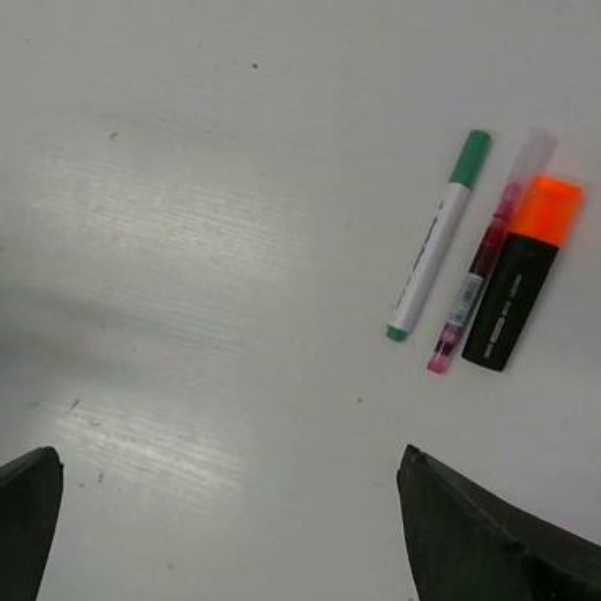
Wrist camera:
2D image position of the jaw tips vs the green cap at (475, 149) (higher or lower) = lower
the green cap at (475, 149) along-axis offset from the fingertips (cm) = 24.3
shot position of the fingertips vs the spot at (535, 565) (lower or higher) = higher
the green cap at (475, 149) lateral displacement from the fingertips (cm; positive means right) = +12.8
